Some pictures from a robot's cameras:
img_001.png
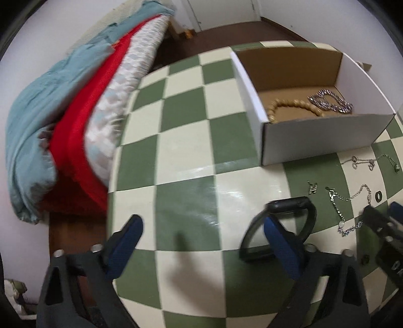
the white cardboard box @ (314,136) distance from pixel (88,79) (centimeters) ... 69.5
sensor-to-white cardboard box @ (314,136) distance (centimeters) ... 10.3
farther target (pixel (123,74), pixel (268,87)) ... pixel (123,74)
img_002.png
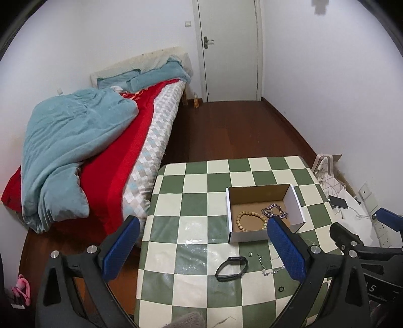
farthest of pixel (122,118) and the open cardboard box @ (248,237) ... pixel (122,118)
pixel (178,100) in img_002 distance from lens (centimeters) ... 124.5
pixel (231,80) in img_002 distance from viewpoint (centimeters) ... 198.9
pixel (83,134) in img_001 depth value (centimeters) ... 25.4
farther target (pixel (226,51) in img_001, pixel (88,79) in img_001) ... pixel (88,79) in img_001
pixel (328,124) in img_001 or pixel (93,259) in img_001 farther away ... pixel (328,124) in img_001
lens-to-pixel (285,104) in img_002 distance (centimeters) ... 150.4
